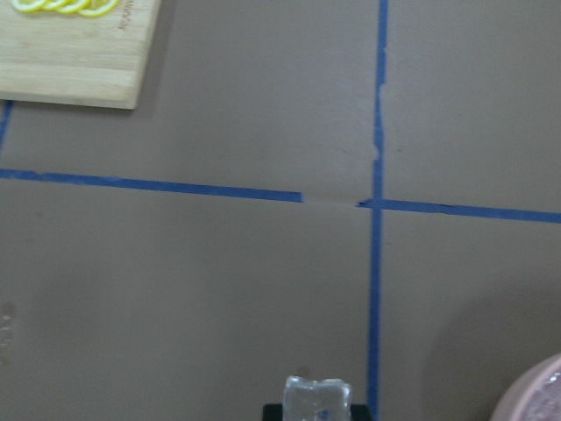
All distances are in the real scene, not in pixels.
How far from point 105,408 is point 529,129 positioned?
0.475m

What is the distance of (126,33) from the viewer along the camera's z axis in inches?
17.21

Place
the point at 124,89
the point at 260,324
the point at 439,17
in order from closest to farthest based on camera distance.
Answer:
1. the point at 260,324
2. the point at 124,89
3. the point at 439,17

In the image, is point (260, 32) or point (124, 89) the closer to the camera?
point (124, 89)

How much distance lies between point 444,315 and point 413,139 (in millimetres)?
172

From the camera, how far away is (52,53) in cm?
43.5

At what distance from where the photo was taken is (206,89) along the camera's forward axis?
43.3cm

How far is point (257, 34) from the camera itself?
0.452m

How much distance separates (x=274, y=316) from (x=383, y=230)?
5.07 inches

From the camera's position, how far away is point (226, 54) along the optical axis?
0.445 m

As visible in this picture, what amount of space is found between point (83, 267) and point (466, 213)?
366 millimetres

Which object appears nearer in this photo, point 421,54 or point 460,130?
point 460,130

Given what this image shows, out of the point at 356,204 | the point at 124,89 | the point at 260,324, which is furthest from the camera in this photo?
the point at 124,89

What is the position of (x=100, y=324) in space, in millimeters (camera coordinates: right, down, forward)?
(-165, 105, 368)

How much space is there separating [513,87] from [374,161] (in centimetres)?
16.8

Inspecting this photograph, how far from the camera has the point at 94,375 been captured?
1.166 feet

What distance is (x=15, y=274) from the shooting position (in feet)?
1.262

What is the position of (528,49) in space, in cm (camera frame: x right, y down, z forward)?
(26.3, -17.0, 43.1)

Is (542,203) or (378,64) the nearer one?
(542,203)

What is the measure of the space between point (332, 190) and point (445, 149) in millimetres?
120

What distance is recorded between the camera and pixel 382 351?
0.351m

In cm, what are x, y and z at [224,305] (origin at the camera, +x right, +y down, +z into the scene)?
(-5.2, 8.8, 36.9)

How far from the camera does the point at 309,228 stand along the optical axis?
0.386m
